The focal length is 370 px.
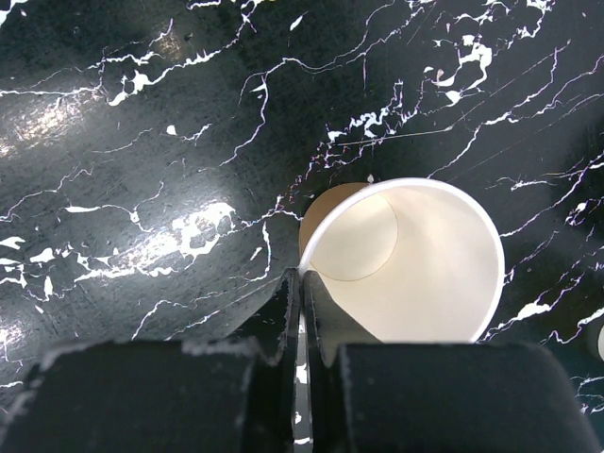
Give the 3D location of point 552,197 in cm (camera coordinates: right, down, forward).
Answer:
(17.7, -2.4, 26.3)

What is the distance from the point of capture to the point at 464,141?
0.798 ft

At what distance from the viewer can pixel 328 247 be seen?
22.8cm

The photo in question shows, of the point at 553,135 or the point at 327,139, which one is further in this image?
the point at 553,135

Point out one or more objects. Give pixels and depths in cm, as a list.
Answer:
- takeout coffee cup (406, 264): 21.0 cm

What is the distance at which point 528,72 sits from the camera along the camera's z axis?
238 mm

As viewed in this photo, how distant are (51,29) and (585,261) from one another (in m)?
0.384

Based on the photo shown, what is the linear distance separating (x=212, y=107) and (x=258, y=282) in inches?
4.49

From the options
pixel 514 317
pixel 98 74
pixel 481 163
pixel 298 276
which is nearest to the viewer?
pixel 298 276

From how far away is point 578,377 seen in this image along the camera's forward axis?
30.7 centimetres

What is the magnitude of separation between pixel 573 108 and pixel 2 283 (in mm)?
387

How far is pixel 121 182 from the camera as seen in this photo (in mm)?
220

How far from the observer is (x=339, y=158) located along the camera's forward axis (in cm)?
23.4

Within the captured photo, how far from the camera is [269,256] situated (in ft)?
0.800

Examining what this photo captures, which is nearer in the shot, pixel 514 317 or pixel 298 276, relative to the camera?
pixel 298 276

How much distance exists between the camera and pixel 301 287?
127mm

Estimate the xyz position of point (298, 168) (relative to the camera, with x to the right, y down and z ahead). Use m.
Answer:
(-0.004, -0.039, 0.232)

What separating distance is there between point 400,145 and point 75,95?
0.195 metres
